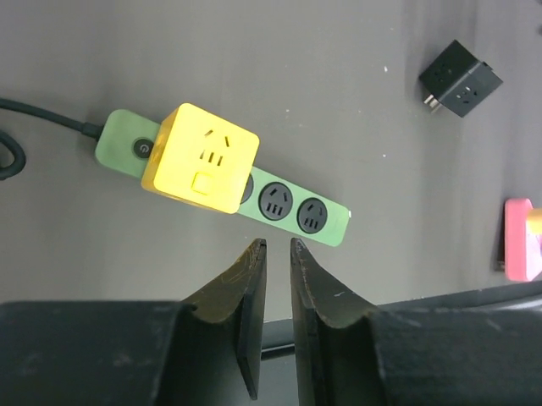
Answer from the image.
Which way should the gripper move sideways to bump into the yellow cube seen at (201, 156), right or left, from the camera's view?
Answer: left
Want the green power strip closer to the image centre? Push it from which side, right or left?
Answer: left
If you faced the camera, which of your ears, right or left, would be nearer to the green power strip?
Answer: right
